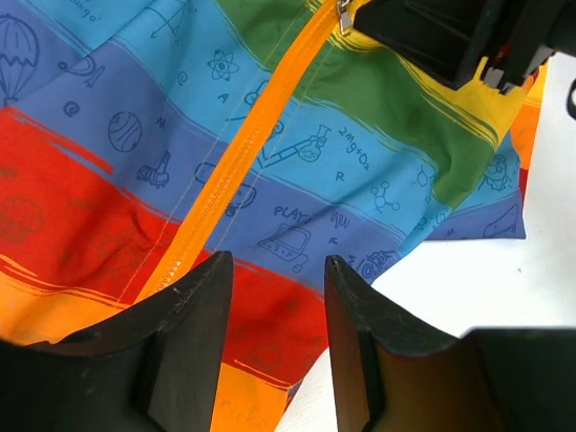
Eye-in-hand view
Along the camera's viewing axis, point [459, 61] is 0.201 m out.
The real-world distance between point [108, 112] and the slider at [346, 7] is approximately 0.160 m.
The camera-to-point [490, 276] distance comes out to 0.334 m.
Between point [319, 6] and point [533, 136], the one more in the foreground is point [319, 6].
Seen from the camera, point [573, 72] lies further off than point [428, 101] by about 0.106 m.
